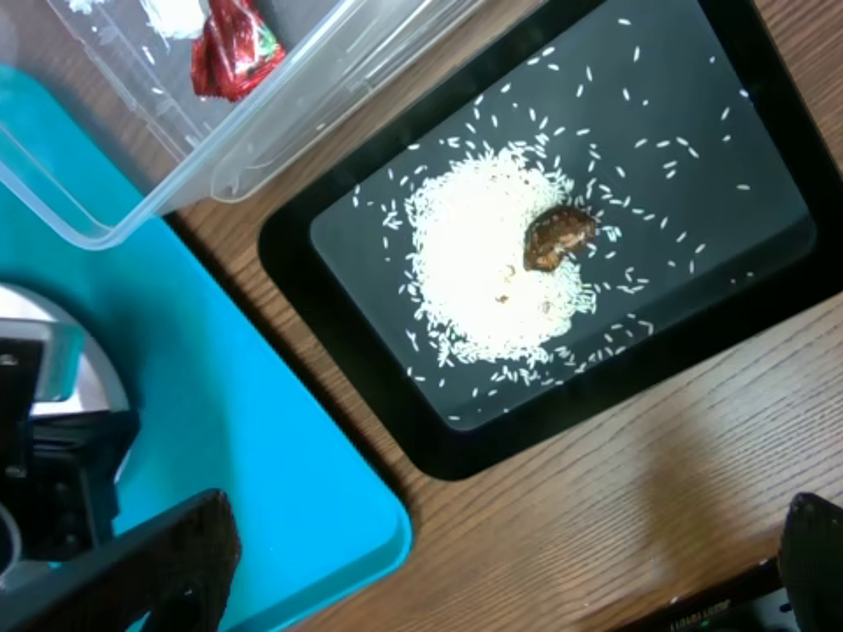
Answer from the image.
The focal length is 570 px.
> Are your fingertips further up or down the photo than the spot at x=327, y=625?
The fingertips are further up in the photo.
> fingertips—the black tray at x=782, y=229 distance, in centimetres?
The black tray at x=782, y=229 is 26.5 centimetres away.
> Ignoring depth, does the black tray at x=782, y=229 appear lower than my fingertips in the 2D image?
No.
